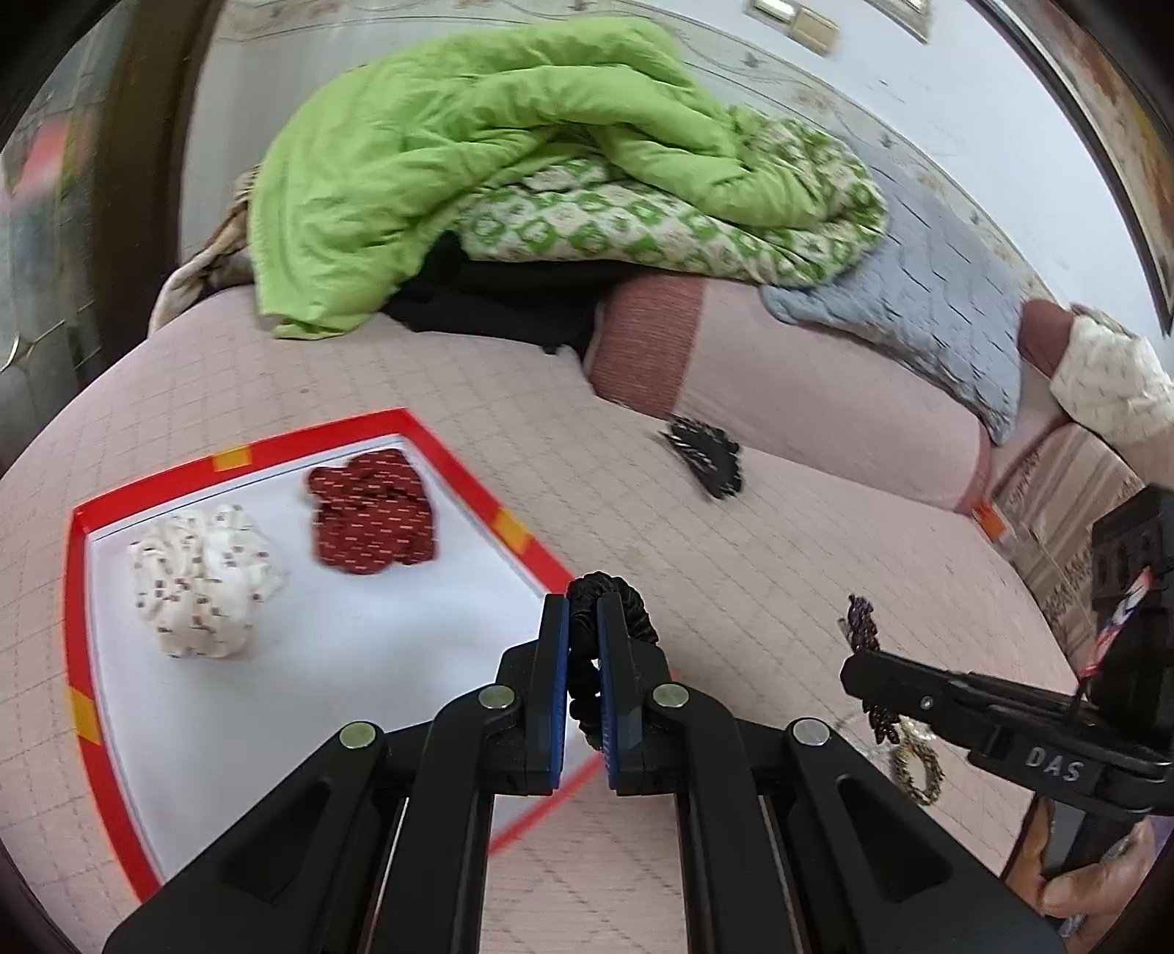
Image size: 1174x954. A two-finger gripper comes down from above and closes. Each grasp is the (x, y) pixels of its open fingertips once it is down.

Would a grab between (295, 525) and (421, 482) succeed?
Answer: Yes

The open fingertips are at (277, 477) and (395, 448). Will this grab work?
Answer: No

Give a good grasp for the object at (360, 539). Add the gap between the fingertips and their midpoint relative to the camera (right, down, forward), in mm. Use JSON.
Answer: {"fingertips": [[298, 536], [436, 501]], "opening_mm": 90, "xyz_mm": [-124, 15, 241]}

